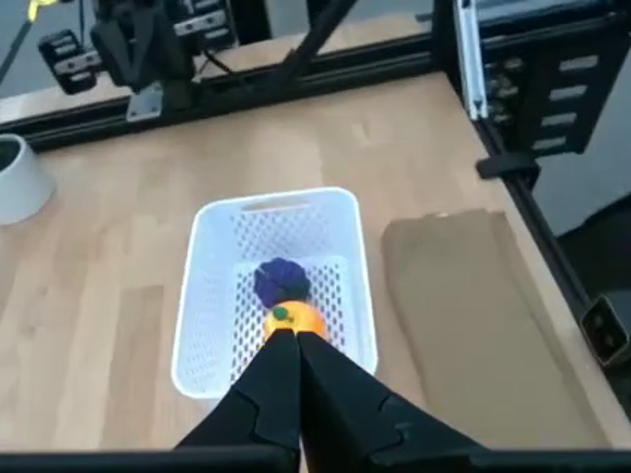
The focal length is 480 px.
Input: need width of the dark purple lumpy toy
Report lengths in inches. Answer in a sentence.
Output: The real-world width of the dark purple lumpy toy is close to 1.9 inches.
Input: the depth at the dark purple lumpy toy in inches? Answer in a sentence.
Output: In this image, the depth of the dark purple lumpy toy is roughly 17.0 inches.
